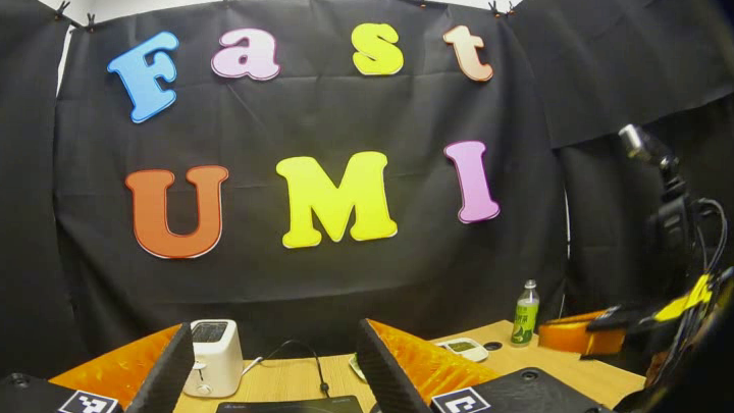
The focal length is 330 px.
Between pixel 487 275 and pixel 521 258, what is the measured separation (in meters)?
0.14

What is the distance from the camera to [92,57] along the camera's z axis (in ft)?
2.38

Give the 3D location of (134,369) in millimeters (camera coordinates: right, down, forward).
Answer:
(-78, 71, 82)

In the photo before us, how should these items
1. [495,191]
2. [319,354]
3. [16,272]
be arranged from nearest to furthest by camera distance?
[16,272] → [319,354] → [495,191]

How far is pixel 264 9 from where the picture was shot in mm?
937

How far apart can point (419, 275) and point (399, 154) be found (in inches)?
16.58

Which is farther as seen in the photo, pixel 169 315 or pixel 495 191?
pixel 495 191

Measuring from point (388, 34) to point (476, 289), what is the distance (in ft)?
3.36

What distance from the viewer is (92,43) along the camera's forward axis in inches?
28.56

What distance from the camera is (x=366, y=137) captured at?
985mm

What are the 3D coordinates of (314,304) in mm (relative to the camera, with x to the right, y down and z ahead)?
(-136, 317, 881)

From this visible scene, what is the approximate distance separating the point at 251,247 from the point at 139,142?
503 millimetres

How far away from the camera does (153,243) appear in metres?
0.76

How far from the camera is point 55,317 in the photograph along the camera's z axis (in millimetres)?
536

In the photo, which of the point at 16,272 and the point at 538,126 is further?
the point at 538,126

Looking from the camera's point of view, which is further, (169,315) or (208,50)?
(208,50)

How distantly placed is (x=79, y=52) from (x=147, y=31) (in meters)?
0.29

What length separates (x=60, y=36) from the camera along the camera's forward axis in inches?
24.27

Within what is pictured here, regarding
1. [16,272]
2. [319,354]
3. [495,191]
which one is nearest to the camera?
[16,272]

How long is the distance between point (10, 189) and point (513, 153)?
1.56 m

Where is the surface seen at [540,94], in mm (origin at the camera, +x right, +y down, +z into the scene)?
(713, -459, 1078)

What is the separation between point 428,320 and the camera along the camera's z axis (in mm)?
959

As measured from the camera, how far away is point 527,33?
3.546 ft
